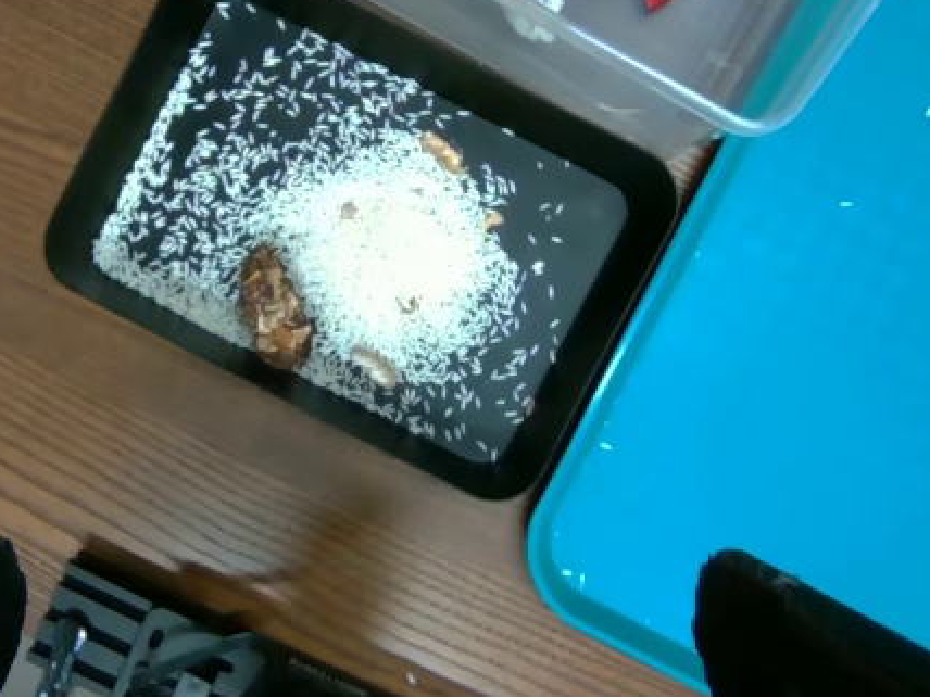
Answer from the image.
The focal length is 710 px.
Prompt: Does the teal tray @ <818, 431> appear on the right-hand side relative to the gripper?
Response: Yes

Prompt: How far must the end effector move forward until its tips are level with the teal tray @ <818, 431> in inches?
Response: 9.5 in

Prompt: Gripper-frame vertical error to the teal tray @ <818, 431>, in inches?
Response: Down 5.6 in

